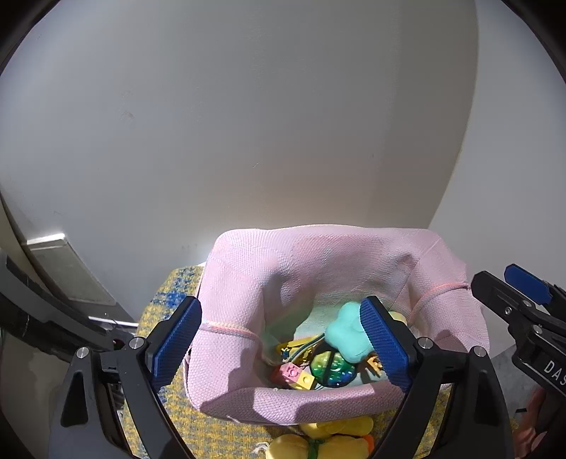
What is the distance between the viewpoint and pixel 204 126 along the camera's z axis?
9.98 inches

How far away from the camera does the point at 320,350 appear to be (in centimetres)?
25.0

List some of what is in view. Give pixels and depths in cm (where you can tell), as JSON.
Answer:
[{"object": "metal-framed dark fixture", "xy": [60, 268]}, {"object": "pink fabric basket", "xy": [244, 300], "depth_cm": 18.8}, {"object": "teal soft toy", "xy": [345, 335], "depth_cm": 22.2}, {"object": "rainbow pop toy", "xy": [333, 369], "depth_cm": 22.0}]

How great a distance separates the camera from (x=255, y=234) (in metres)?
0.247

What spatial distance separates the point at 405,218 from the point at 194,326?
428mm

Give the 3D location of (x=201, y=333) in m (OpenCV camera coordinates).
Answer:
(-0.067, 0.078, 0.161)

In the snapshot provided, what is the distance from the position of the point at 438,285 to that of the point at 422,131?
9.57 inches

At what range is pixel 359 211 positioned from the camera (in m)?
0.372

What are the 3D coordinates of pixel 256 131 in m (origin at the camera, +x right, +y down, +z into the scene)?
(-0.035, -0.146, 0.267)

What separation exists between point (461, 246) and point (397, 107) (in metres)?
0.240

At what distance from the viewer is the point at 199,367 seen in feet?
0.463

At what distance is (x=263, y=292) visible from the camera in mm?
210

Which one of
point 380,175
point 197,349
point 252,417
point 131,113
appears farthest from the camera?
point 380,175

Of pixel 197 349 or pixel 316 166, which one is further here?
pixel 316 166

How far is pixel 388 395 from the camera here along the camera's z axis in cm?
12.1

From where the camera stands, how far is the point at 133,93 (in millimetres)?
197

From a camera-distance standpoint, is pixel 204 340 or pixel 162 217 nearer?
pixel 204 340

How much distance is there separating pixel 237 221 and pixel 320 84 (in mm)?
255
